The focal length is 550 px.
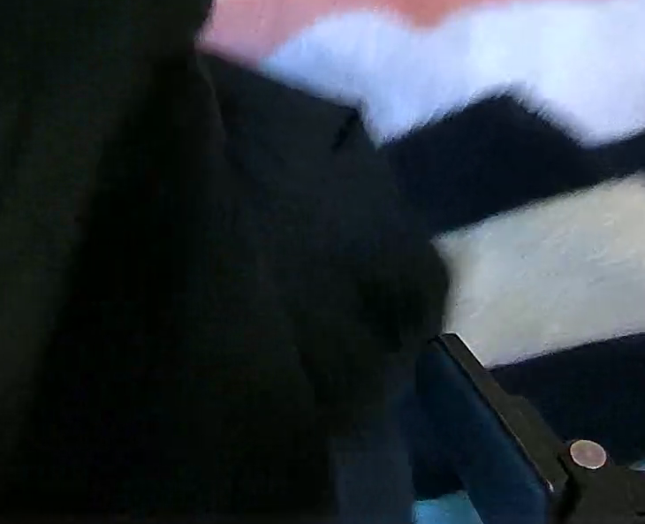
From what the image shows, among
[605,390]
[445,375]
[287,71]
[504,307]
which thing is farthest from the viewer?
[287,71]

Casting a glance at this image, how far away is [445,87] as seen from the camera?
16.9 centimetres

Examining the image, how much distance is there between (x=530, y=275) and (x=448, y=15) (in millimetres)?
94

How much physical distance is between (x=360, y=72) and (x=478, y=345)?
10.1 cm

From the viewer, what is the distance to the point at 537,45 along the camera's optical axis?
16.3cm

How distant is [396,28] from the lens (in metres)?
0.182

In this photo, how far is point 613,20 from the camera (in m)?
0.157

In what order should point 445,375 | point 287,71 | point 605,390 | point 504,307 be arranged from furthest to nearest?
point 287,71 → point 504,307 → point 605,390 → point 445,375

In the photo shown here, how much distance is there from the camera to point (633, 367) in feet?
0.426

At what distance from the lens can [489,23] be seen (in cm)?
17.0

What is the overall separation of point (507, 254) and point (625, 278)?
0.120 ft

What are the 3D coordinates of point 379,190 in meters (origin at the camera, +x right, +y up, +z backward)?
(0.018, 0.021, -0.165)

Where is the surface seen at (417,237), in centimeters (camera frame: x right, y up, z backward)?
(2.9, 0.7, -16.3)

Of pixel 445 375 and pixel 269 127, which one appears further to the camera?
pixel 269 127

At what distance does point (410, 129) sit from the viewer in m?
0.173

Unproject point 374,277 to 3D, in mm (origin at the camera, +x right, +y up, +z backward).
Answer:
(15, -5, -153)

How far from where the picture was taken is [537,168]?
150mm

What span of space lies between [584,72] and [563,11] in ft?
0.084

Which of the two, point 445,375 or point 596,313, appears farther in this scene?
point 596,313

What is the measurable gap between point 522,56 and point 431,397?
0.114 m

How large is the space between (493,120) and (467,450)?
0.334 ft

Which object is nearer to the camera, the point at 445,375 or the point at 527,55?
the point at 445,375

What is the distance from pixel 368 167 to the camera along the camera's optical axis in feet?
0.548
